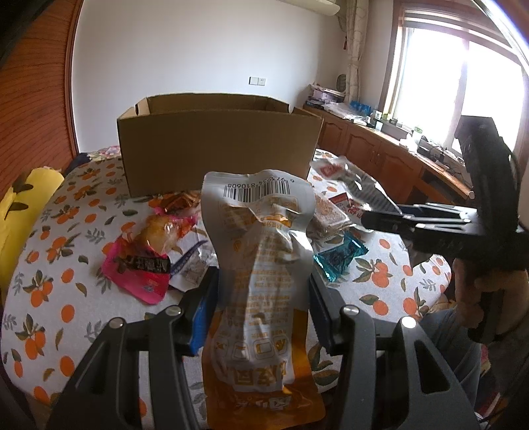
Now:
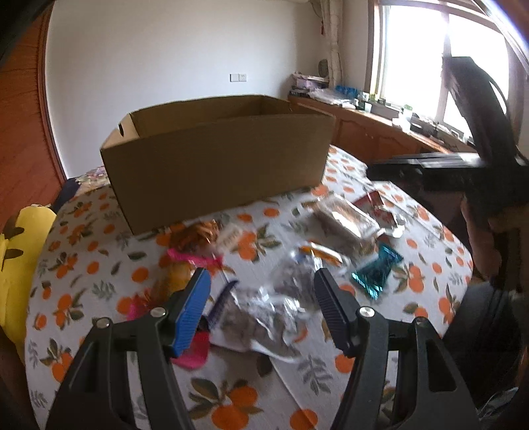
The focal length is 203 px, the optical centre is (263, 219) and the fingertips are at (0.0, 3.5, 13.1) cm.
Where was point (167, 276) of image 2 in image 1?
[148, 225]
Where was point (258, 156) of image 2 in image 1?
[246, 143]
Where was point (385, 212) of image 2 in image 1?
[361, 211]
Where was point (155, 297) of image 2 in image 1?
[134, 239]
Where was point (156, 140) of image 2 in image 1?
[164, 117]
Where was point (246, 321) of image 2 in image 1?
[203, 270]
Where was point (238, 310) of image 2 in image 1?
[199, 261]
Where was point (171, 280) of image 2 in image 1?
[150, 228]
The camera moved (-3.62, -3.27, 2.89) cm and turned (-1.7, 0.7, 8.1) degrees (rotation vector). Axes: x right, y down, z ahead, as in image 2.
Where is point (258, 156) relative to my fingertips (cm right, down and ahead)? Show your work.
In image 1: (246, 143)
Lens distortion: small
Corrected for the turn = (246, 143) rotated by (1.7, -0.7, -8.1) degrees = (232, 139)
Parallax in x = 232 - 258 = -26 px
Pixels from centre = 232 - 263 = -31 px
Depth = (focal length * move right - pixels from centre * move ahead) / parallax = (203 * (-3.62) - (-31) * 2.89) / (-26) = (-734.86 - (-89.59)) / (-26) = -645.27 / (-26) = 24.8 cm
Right of the camera ~ -0.5 cm
Down from the camera ~ -7.9 cm
Offset = (right, down, depth) - fingertips = (-0.5, -7.9, 24.8) - (0.0, 3.5, 13.1) = (-0.5, -11.4, 11.7) cm
Is that point where the fingertips would close? no
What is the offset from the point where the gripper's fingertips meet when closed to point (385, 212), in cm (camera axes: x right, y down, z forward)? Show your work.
In image 1: (361, 211)
Lens distortion: too large to triangulate
Estimated depth ~ 26.0 cm
Right of the camera ~ 18.1 cm
Down from the camera ~ -1.0 cm
Offset = (right, down, depth) - fingertips = (18.1, -1.0, 26.0) - (0.0, 3.5, 13.1) = (18.1, -4.5, 12.9) cm
Is that point where the fingertips would close? no
